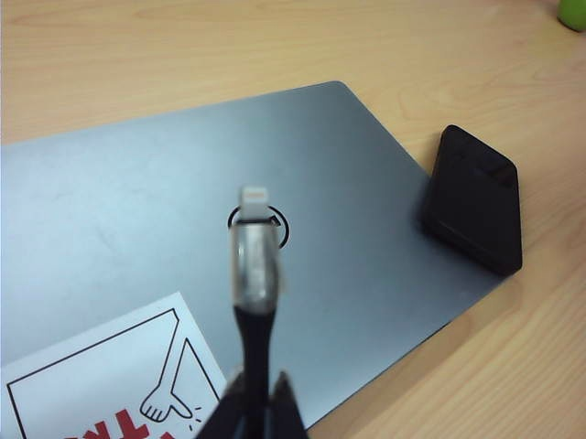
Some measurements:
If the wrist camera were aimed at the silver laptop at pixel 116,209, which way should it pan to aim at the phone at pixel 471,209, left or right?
right

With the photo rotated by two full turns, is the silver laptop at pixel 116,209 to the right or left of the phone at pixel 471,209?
left

